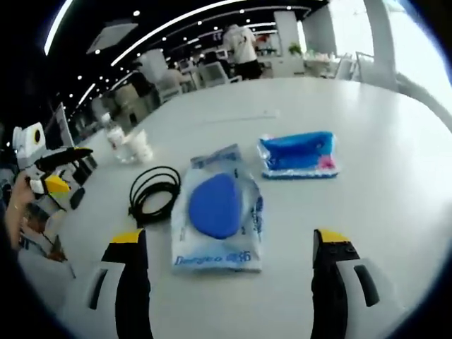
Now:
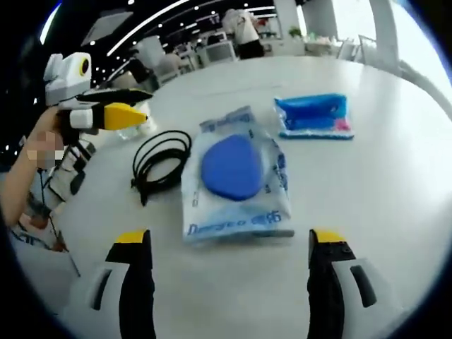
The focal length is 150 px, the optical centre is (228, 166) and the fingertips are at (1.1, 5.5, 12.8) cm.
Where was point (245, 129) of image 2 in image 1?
[231, 168]
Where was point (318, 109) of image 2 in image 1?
[303, 147]
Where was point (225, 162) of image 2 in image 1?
[209, 202]
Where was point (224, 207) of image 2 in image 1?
[206, 243]
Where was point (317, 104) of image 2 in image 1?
[302, 143]
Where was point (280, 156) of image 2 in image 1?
[258, 198]
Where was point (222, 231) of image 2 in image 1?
[202, 265]
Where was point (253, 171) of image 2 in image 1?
[233, 213]
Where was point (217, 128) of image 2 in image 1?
[205, 165]
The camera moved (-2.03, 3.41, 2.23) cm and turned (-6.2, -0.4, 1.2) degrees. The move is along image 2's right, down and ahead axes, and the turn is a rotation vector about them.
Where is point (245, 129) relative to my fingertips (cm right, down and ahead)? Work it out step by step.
In image 1: (231, 168)
Lens distortion: small
Without the rotation = (231, 168) rotated by (6.2, 0.4, -1.2) degrees = (232, 152)
Shift in y = 152 - 129 = 23 px
Pixels from centre = 152 - 166 = -14 px
Depth = (focal length * move down - pixels from centre * move ahead) / shift = (150 * 3.41 - (-14) * 2.23) / 23 = (511.5 - (-31.22)) / 23 = 542.72 / 23 = 23.6 cm
Right of the camera ≈ 2.7 cm
Down from the camera ≈ -6.0 cm
Offset = (right, down, depth) - fingertips = (2.7, -6.0, 23.6) - (1.1, 5.5, 12.8) = (1.6, -11.5, 10.8) cm
Would the fingertips close on that exact spot? no
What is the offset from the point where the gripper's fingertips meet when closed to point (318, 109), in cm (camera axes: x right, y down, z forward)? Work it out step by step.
In image 1: (303, 147)
Lens distortion: too large to triangulate
Estimated depth ≈ 19.9 cm
Right of the camera ≈ 14.5 cm
Down from the camera ≈ -9.4 cm
Offset = (right, down, depth) - fingertips = (14.5, -9.4, 19.9) - (1.1, 5.5, 12.8) = (13.4, -14.9, 7.1) cm
Would the fingertips close on that exact spot? no
